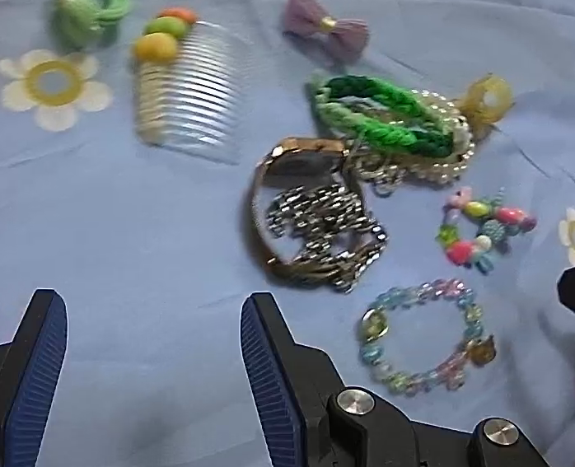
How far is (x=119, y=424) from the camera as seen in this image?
156 millimetres

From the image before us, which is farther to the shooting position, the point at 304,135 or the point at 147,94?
the point at 304,135

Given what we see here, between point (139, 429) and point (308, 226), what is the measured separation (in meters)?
0.109

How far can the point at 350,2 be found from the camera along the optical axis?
1.000ft

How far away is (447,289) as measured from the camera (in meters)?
0.238

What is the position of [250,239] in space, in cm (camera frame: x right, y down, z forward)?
(-1.5, 0.2, 20.6)

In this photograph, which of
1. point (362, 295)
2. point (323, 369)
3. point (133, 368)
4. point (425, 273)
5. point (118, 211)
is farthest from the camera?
point (425, 273)

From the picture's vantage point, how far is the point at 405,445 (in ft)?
0.253

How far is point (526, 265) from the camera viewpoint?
0.275 m

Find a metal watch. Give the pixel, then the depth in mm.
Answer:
(309,212), 222 mm

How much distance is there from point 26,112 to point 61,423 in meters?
0.125

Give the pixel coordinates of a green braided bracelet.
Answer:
[383,121]

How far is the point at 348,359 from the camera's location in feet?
0.666

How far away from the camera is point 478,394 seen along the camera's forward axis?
8.78 inches

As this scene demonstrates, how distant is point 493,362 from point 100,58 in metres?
0.239

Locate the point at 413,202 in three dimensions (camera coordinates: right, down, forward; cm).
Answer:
(6.5, -1.5, 25.5)

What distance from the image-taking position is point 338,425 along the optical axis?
0.082m

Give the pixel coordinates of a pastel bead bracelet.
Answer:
(424,335)

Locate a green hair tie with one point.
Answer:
(91, 10)

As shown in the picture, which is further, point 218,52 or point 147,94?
point 218,52

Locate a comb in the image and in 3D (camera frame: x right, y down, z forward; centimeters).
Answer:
(189,96), at (-4.2, -6.0, 21.6)

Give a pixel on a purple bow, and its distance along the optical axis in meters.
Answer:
(327, 28), 0.258 meters

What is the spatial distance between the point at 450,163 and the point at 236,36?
5.16 inches
